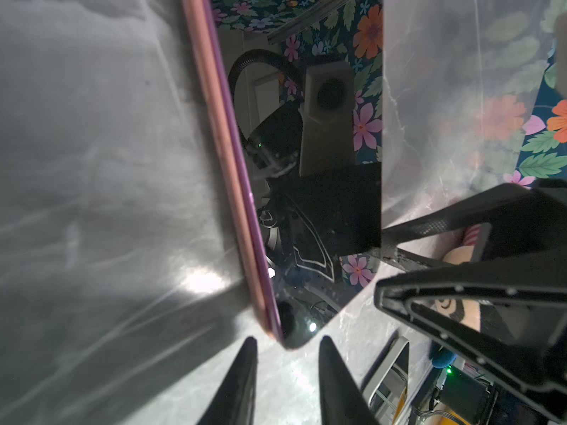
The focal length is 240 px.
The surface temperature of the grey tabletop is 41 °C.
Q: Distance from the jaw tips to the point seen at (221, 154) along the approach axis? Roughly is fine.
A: About 14 millimetres.
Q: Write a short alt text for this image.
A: A shiny, reflective black slab beside black gripper parts on a grey surface, with a floral pattern in the background.
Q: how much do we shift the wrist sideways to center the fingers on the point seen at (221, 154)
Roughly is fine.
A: Best guess: 21 millimetres to the left.
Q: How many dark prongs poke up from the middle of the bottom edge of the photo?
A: Two
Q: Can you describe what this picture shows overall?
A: A glossy black slab with a pinkish edge stands on a shiny grey surface, with black gripper parts close to it. Its mirror-like face reflects the surroundings, and a dark floral pattern with orange and pink flowers is visible behind. Some electronics and other clutter can be seen at the lower right.
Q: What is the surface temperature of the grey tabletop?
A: 41 °C
